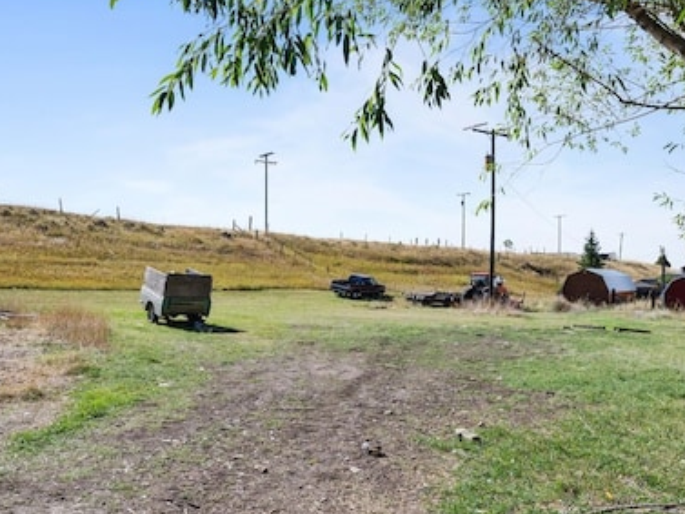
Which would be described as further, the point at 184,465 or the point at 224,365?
the point at 224,365

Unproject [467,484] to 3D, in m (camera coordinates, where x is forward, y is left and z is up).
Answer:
(5.54, -1.06, -1.93)

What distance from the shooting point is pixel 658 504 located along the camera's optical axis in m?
5.03

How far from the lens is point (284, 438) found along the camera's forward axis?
6.95 metres

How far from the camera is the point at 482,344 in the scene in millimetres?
16127

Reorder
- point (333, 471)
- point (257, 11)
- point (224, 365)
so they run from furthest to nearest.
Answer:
point (224, 365)
point (333, 471)
point (257, 11)

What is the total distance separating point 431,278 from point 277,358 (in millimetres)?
56727

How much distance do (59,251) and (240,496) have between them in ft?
191

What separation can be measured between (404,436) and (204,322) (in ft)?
43.1

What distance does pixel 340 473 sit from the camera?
5.86 m

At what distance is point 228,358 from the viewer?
41.6 feet

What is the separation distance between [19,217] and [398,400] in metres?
69.7

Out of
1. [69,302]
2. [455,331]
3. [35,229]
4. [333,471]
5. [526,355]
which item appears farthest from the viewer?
[35,229]

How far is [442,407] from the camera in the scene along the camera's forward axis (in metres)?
8.78

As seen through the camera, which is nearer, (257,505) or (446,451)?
(257,505)

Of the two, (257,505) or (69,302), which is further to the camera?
(69,302)

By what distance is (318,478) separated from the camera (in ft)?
18.7

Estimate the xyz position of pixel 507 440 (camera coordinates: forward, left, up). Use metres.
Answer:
(7.00, -1.77, -1.97)

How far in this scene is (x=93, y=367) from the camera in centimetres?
1074

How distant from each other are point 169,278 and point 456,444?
43.2ft

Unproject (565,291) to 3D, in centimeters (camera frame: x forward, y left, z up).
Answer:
(4846, -1640, -257)

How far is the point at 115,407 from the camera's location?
26.3ft

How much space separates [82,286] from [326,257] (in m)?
40.2
